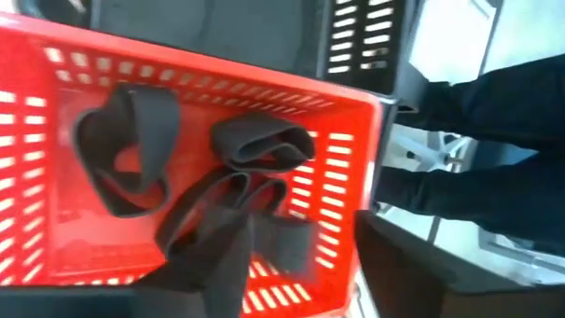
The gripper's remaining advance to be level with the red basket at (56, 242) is 0.02 m.
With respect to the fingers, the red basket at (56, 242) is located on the left.
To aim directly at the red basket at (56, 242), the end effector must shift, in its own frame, down.
